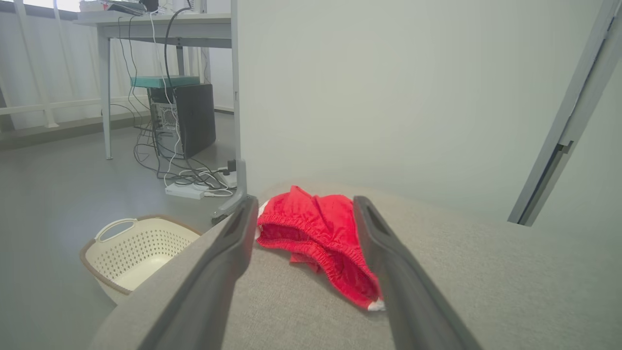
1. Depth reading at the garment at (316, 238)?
27.2 cm
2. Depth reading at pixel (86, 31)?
156.1 cm
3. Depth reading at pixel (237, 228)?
8.4 cm
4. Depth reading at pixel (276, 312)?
23.1 cm
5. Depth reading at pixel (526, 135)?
59.0 cm
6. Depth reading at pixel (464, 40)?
57.0 cm
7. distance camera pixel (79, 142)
170.4 cm
